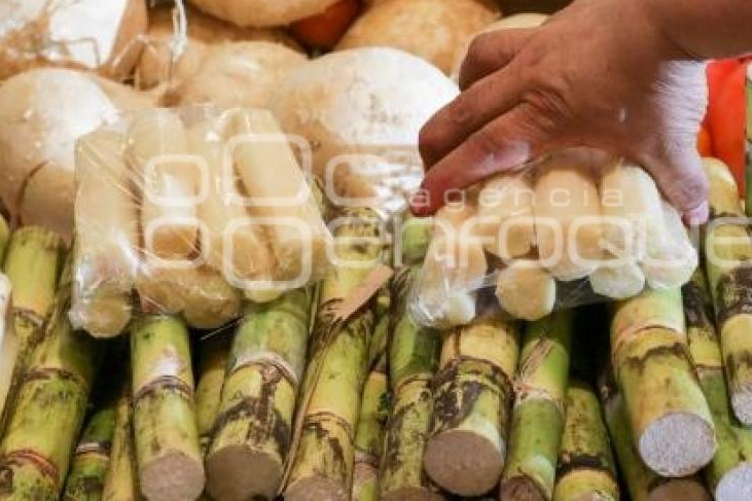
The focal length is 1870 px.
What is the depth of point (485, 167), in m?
0.970
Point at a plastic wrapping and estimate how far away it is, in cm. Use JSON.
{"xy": [551, 242], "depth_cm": 94.7}
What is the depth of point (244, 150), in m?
1.035
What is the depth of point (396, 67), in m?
1.218
